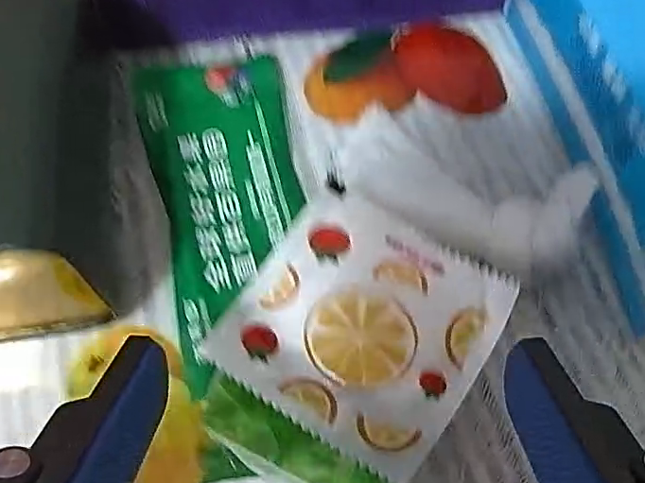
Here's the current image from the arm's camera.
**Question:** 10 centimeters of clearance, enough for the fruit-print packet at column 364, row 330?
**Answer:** yep

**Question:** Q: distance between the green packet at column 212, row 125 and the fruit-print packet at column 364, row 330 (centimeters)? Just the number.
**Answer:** 9.9

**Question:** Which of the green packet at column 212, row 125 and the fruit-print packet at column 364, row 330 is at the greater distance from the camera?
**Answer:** green packet

